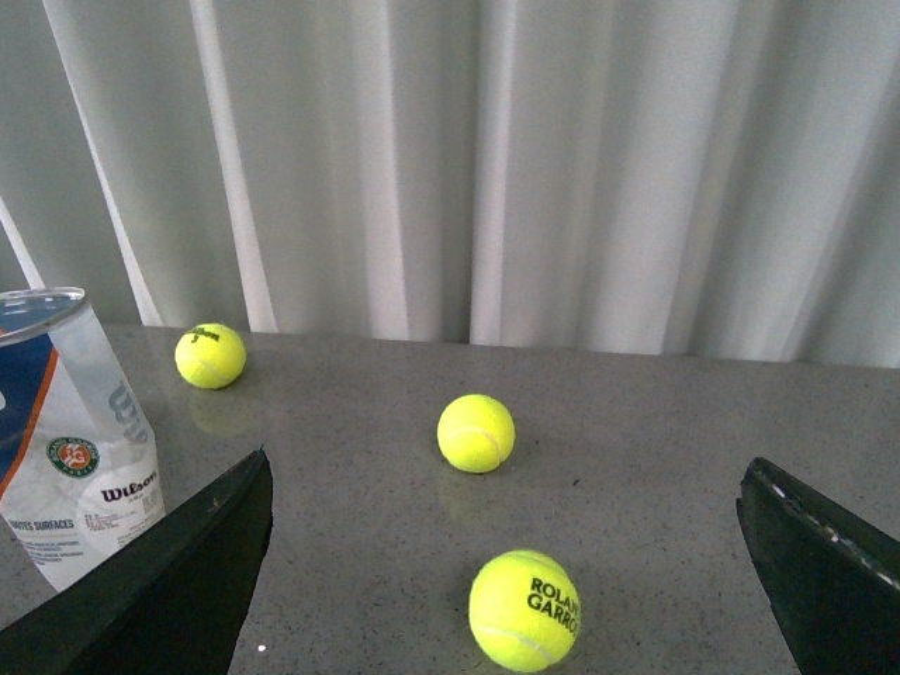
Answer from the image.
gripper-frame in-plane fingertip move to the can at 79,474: 208 millimetres left, 140 millimetres down
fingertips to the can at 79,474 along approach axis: 146 millimetres
